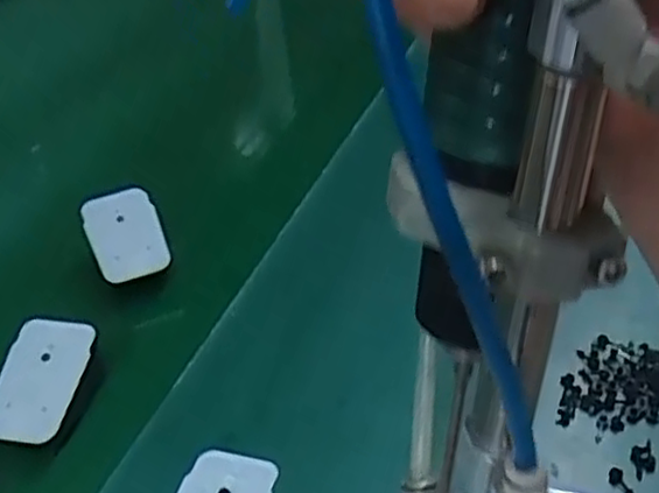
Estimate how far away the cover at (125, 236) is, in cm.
54.6
